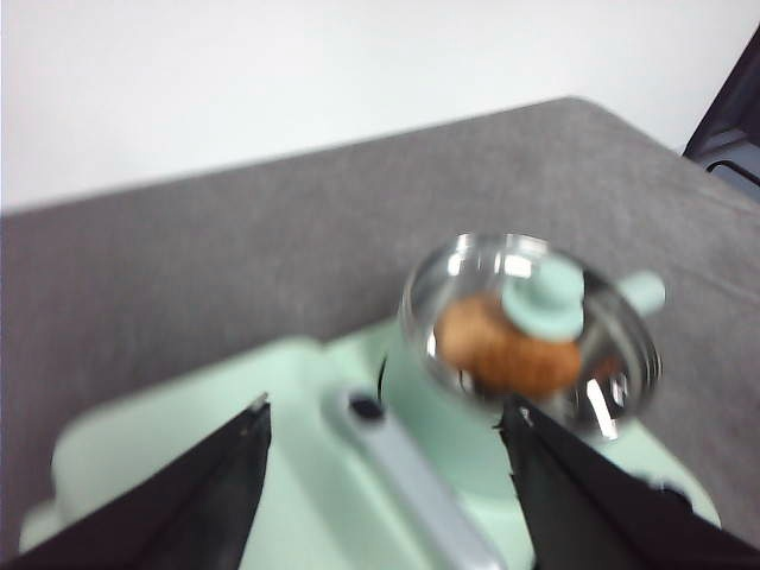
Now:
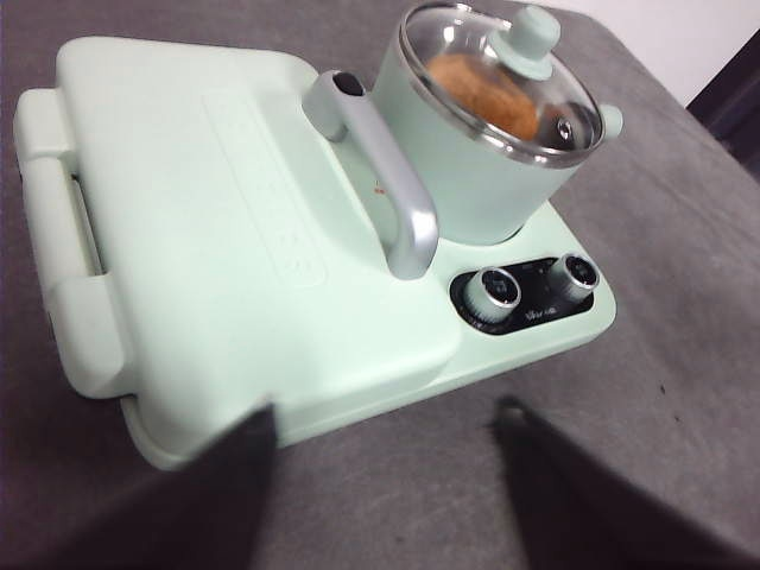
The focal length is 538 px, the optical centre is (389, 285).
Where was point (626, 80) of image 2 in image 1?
[634, 160]
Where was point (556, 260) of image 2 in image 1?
hidden
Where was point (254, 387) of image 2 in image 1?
out of view
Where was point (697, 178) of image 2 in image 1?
[744, 257]
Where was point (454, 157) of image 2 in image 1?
[502, 453]
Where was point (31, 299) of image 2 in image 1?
out of view
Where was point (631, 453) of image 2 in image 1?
out of view
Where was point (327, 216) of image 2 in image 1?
out of view
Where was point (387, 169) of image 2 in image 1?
[435, 525]
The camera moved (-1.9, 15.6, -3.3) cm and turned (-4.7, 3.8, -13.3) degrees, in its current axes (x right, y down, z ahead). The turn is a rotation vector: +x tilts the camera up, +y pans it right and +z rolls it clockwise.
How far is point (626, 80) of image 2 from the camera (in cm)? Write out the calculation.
Same point in image 1: (634, 160)
Lens distortion: small
Without the rotation = (634, 160) rotated by (4.7, -3.8, 13.3) degrees = (623, 173)
Disparity in y = 173 − 80 = 93 px
Pixels from centre = 173 − 285 = -112 px
Depth = (focal length × move down − pixels from centre × move ahead) / disparity = (538 × 15.6 − (-112) × (-3.3)) / 93 = (8392.8 − 369.6) / 93 = 8023.2 / 93 = 86.3 cm
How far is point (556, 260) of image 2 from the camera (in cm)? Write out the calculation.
Same point in image 1: hidden, so can't triangulate
Depth ≈ 41.3 cm
